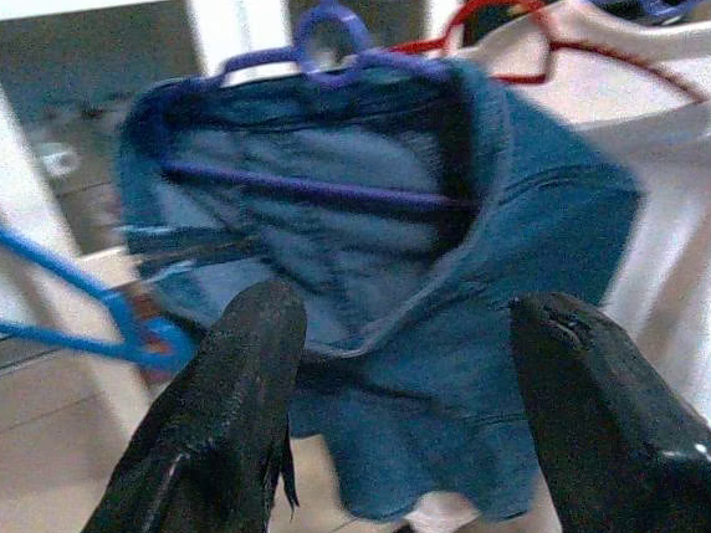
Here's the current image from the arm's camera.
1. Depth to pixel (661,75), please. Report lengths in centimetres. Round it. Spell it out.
Thirty-three centimetres.
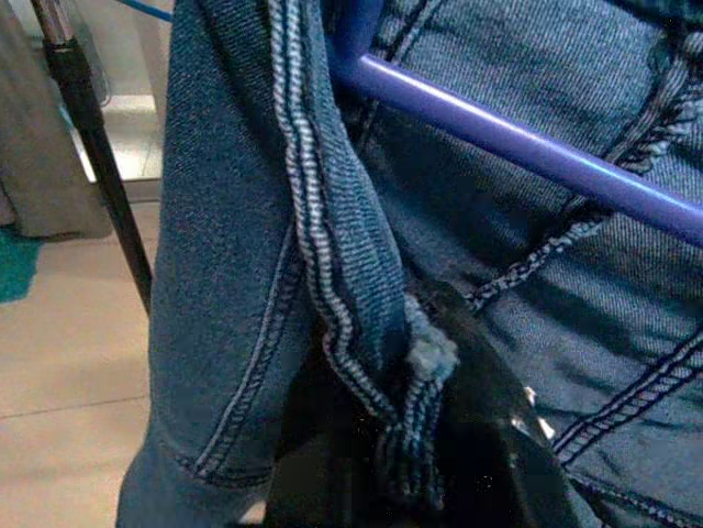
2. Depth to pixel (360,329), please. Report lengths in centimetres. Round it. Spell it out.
Six centimetres.
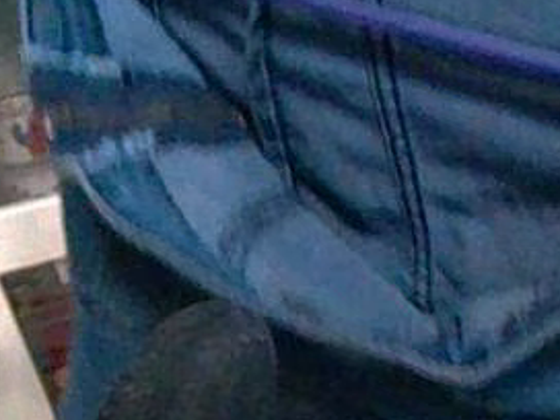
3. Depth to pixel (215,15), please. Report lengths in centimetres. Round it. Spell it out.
Thirty centimetres.
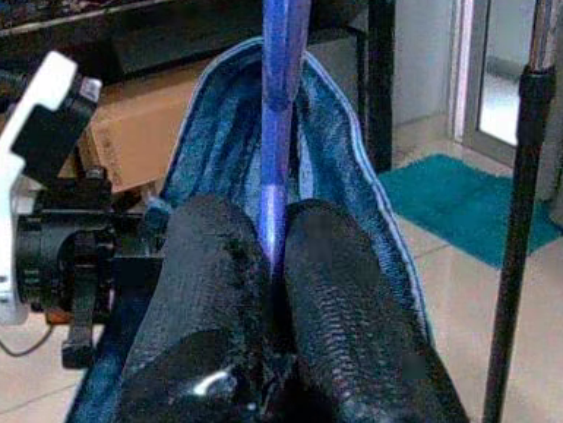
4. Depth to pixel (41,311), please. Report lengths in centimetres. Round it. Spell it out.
Twenty-five centimetres.
